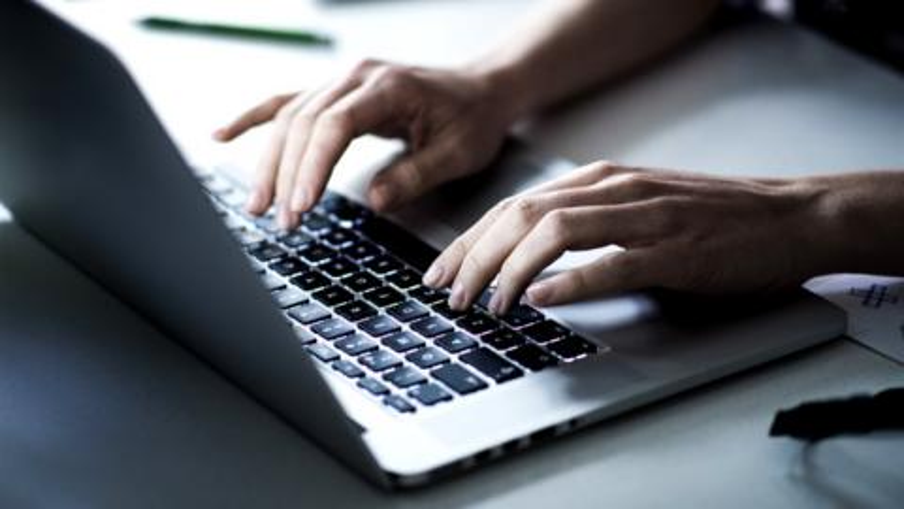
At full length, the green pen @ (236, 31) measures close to 0.14 m.
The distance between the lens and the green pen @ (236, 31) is 1.65 m.
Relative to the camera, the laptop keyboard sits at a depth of 1.22 m.
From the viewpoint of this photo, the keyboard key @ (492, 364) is 1.16 m away.
